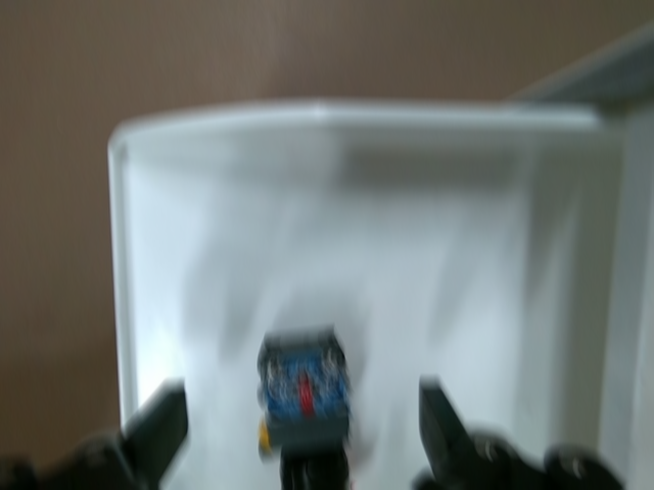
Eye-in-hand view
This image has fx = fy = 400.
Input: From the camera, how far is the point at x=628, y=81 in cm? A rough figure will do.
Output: It's 11 cm away.
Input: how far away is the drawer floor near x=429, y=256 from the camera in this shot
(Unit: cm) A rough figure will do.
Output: Approximately 18 cm.
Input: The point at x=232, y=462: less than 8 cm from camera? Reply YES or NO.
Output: NO.
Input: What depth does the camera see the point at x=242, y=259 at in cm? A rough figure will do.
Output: I'd estimate 19 cm.
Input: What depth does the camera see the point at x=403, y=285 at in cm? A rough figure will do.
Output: It's roughly 19 cm from the lens.
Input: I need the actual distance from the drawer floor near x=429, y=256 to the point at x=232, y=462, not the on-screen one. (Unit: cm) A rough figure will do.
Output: Somewhere around 14 cm.
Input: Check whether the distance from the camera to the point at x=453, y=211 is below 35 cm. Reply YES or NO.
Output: YES.
